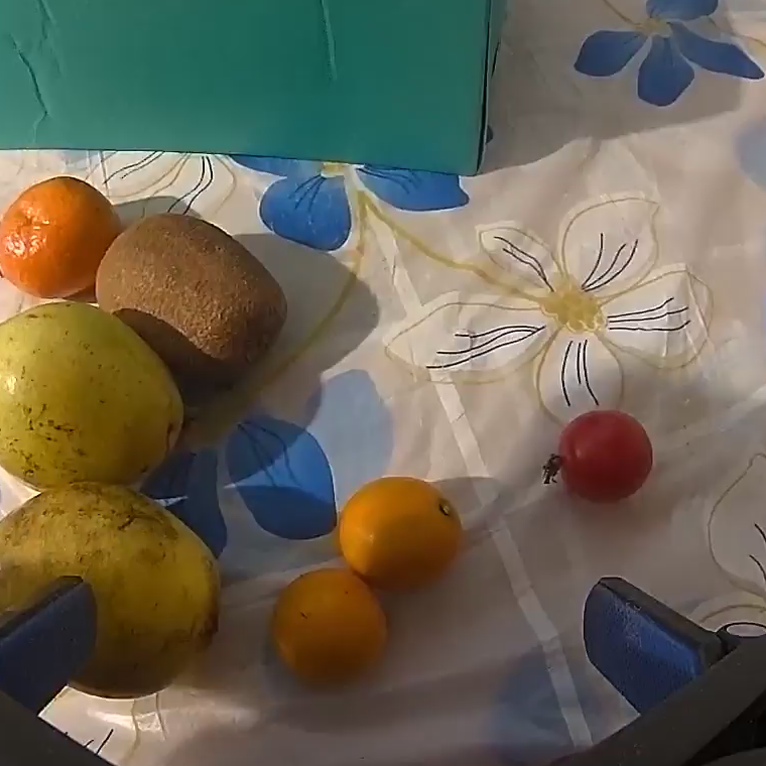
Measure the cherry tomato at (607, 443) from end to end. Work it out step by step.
Real size: about 2.7 cm
Edges: (585, 497), (621, 412)
Size in the image = sqrt((621 - 585)^2 + (497 - 412)^2) = 92 px
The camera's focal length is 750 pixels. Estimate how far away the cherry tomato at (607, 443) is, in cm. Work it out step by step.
Distance from the camera = focal length * real size / size in the image = 750 * 2.7 / 92 = 22.0 cm
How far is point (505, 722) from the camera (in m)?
0.19
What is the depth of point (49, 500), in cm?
18.3
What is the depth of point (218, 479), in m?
0.23
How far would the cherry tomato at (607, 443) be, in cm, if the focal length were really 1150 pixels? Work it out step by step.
Distance from the camera = focal length * real size / size in the image = 1150 * 2.7 / 92 = 33.8 cm
